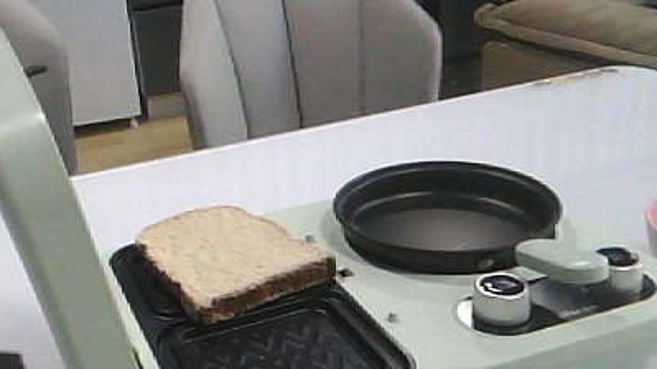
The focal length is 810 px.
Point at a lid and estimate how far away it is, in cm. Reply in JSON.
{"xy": [23, 165], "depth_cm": 32.7}
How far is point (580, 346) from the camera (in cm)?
47.6
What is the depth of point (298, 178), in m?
0.877
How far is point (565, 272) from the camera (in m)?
0.469
